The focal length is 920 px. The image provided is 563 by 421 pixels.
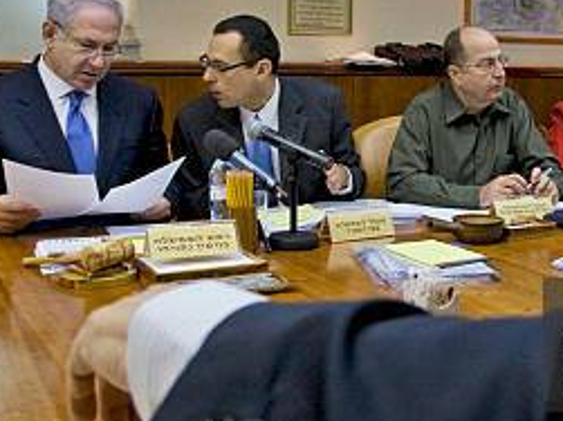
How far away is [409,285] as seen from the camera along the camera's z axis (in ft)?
4.90

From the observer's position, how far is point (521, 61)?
21.0 feet

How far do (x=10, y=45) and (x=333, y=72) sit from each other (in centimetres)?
173

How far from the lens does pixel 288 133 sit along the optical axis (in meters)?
3.08

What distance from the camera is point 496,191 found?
2580 millimetres

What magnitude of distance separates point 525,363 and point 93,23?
2483mm

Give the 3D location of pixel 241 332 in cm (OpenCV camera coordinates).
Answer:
(-2, 7, 57)

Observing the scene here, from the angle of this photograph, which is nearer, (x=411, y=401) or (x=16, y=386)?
(x=411, y=401)

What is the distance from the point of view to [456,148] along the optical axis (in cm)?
320

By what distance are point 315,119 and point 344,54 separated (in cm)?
272

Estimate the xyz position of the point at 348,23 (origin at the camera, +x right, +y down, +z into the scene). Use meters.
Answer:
(0.42, -1.17, 5.73)

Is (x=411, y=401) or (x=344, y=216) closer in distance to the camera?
(x=411, y=401)

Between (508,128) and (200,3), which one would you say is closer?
(508,128)

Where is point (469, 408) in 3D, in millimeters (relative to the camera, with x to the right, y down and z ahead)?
(97, 103, 465)

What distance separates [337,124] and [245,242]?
1.23 metres

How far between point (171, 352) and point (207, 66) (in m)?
2.54

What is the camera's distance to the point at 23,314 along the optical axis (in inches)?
60.7

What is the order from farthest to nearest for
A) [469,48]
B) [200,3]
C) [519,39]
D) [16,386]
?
1. [519,39]
2. [200,3]
3. [469,48]
4. [16,386]

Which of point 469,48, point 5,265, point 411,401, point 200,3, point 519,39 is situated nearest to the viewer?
point 411,401

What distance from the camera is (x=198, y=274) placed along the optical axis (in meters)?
1.76

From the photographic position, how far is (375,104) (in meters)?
5.41

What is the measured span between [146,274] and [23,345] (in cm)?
44

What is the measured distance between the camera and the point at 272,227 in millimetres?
2143
